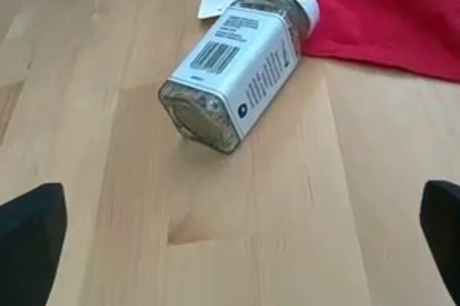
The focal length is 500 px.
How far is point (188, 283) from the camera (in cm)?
24.4
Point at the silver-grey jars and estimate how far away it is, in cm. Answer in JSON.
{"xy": [242, 66], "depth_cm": 26.8}
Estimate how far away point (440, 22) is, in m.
0.282
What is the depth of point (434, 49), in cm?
27.9
